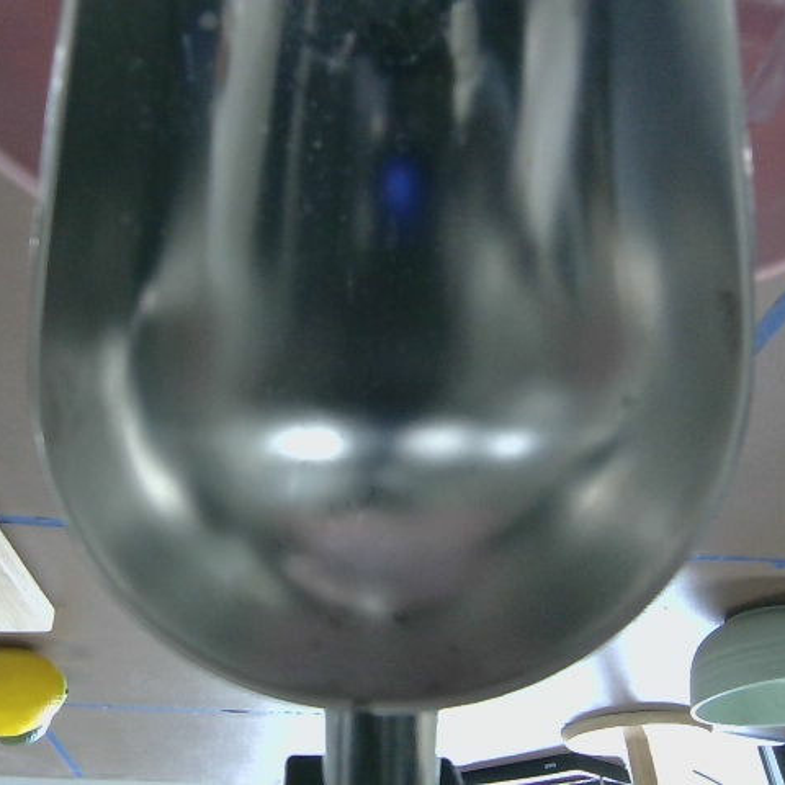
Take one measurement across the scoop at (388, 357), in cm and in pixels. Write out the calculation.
Real span ≈ 9.0 cm
Edge pixels: (38, 357), (749, 357)
Span in pixels = 749 − 38 = 711 px
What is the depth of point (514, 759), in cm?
94.2
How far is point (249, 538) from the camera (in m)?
0.089
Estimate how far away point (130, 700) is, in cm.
73.8
